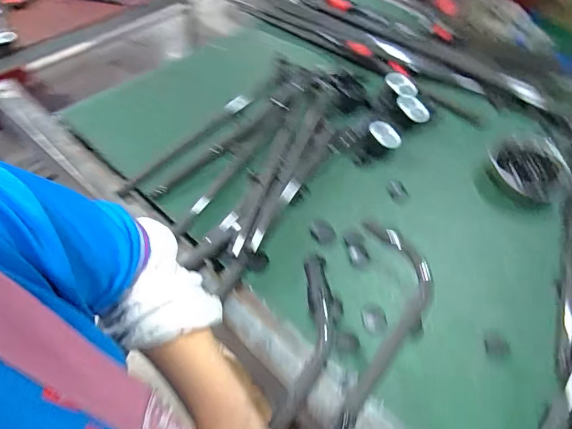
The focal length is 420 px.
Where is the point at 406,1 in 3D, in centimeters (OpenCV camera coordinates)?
(36.4, -64.4, 126.9)

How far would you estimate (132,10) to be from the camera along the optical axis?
4.882 ft

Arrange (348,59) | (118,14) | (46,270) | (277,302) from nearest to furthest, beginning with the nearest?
(46,270) → (277,302) → (348,59) → (118,14)

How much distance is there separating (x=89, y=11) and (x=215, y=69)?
799 millimetres

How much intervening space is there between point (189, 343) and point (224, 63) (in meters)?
0.78

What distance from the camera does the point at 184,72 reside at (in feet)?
3.23

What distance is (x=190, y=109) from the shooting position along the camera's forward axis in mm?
928

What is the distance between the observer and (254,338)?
586 millimetres

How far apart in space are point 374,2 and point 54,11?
1.08 m

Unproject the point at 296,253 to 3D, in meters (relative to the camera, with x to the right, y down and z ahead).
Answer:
(0.017, 0.065, 0.687)

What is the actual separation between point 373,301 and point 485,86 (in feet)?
2.21

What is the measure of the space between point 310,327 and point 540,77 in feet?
3.15

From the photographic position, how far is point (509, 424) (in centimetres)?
55.8

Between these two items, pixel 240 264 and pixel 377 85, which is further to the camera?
pixel 377 85

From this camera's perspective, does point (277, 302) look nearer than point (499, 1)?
Yes

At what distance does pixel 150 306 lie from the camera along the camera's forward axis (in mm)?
390

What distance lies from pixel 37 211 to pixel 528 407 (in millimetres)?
624

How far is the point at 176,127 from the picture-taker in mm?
896

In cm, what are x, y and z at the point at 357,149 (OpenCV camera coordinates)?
(14.8, -13.4, 86.6)

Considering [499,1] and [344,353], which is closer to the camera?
[344,353]

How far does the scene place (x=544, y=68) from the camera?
1.11 metres

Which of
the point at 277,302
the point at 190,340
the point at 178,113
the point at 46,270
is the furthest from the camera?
the point at 178,113

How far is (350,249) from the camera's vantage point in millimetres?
706
